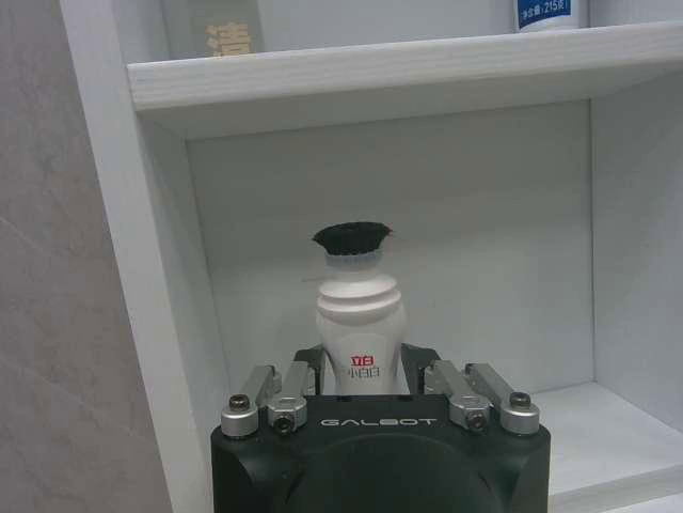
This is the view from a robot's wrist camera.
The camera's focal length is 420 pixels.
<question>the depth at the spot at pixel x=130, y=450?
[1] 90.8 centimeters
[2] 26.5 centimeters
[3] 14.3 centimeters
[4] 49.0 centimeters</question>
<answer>2</answer>
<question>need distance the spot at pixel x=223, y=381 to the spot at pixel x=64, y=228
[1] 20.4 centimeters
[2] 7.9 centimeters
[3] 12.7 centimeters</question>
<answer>3</answer>
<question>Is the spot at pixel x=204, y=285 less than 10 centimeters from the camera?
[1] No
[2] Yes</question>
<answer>1</answer>
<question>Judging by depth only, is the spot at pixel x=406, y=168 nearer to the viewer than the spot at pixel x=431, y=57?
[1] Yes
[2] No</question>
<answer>2</answer>
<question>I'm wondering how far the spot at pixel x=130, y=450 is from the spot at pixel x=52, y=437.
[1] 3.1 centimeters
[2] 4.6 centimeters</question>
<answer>2</answer>
